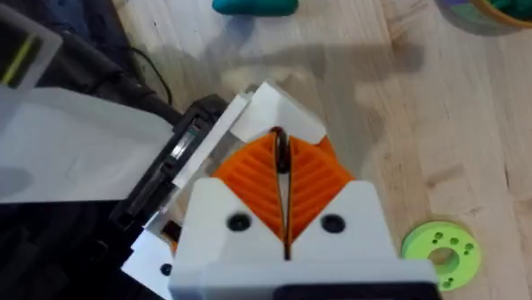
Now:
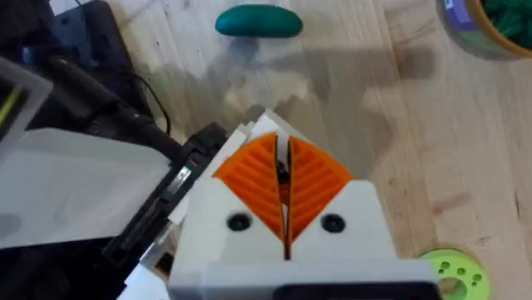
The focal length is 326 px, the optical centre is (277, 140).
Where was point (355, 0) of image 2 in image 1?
out of view
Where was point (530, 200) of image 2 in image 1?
[519, 171]
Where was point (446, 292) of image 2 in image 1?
[441, 264]
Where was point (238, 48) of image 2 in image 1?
[235, 27]
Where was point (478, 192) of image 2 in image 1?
[470, 164]
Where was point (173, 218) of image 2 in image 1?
[177, 182]
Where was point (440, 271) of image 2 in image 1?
[434, 242]
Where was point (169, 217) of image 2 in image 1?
[174, 181]
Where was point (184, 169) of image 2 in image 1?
[187, 134]
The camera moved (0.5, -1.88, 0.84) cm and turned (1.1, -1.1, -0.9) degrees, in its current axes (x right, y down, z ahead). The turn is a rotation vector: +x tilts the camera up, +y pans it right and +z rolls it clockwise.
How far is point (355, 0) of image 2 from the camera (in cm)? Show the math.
In image 1: out of view, so can't triangulate
Depth ≈ 34.4 cm
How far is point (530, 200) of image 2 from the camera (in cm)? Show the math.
In image 1: (519, 171)
Lens distortion: small
With the camera's turn undone = (519, 171) rotated by (-1.1, 1.1, 0.9) degrees = (529, 182)
Disparity in y = 182 − 200 = -18 px
Pixels from centre = 182 − 140 = 42 px
Depth = (focal length × move down − pixels from centre × move ahead) / disparity = (326 × (-1.88) − 42 × 0.84) / (-18) = (-612.88 − 35.28) / (-18) = -648.16 / (-18) = 36.0 cm
